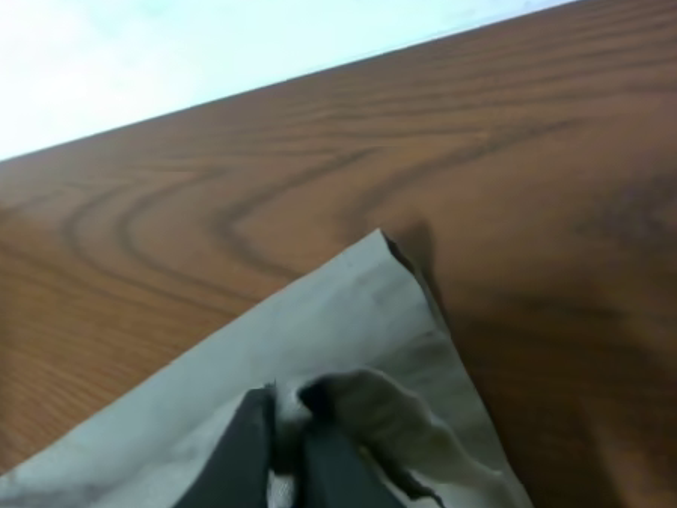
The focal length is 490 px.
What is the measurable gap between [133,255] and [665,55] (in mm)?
307

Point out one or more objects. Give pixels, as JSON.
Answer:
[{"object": "shorts", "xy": [377, 415]}]

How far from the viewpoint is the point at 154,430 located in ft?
0.813

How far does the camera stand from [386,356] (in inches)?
7.80

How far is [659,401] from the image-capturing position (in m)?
0.153

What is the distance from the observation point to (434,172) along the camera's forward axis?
22.7 cm

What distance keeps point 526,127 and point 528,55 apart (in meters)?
0.039

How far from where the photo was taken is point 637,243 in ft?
0.567

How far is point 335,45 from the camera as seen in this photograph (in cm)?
28.1

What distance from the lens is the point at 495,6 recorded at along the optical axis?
9.29 inches

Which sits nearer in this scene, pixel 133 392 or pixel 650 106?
pixel 650 106

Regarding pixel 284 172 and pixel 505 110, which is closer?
pixel 505 110

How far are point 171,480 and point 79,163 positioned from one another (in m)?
0.340

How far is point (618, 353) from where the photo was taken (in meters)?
0.163

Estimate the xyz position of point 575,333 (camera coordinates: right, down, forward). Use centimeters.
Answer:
(7.7, 2.6, 17.1)

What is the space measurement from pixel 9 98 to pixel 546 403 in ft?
1.624

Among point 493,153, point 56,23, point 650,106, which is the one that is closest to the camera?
point 650,106

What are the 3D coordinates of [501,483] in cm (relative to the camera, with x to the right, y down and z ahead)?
(5.1, 7.2, 16.1)
